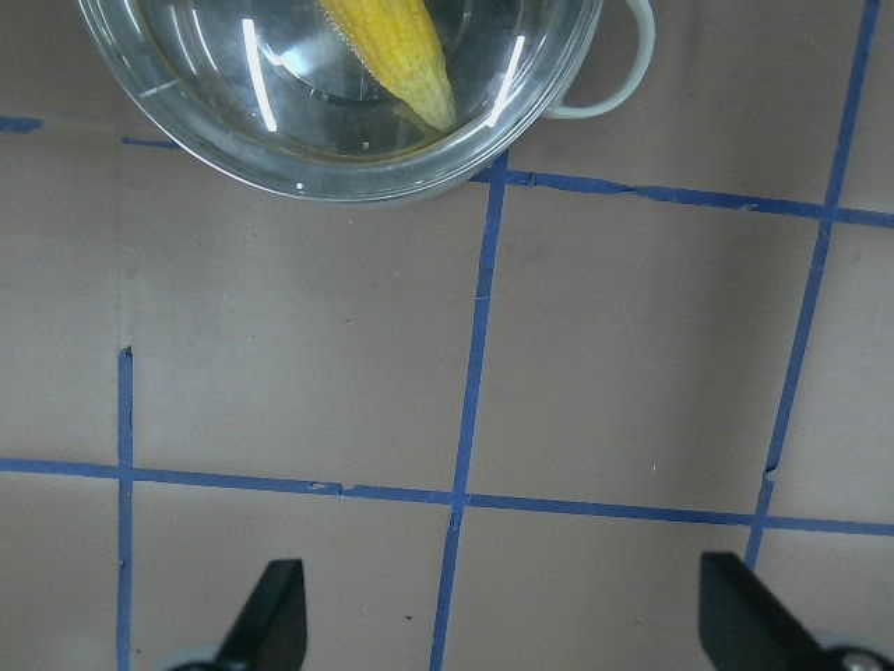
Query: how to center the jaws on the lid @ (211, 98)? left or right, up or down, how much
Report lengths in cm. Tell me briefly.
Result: Roughly 14.0cm to the left and 16.7cm up.
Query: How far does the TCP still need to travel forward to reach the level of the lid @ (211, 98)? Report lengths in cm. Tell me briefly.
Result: 20.2cm ahead.
